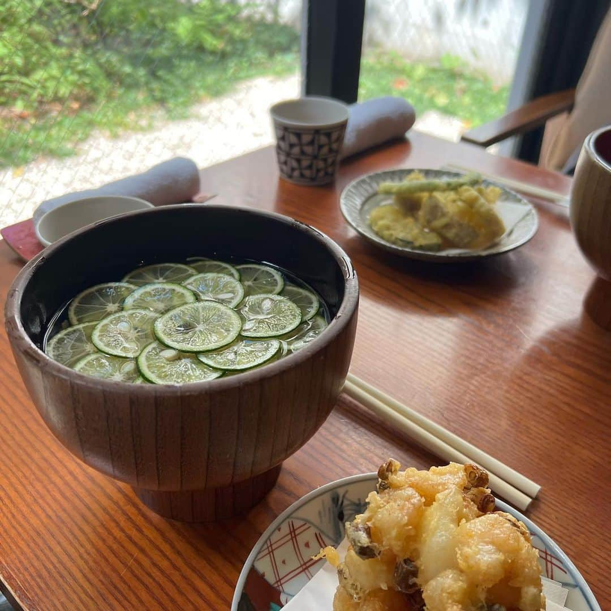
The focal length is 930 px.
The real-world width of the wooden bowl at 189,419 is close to 164 mm.
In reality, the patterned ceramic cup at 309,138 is 76 mm wide.
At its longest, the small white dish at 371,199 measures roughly 153 mm.
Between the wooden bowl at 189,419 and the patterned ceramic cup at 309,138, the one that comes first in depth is the wooden bowl.
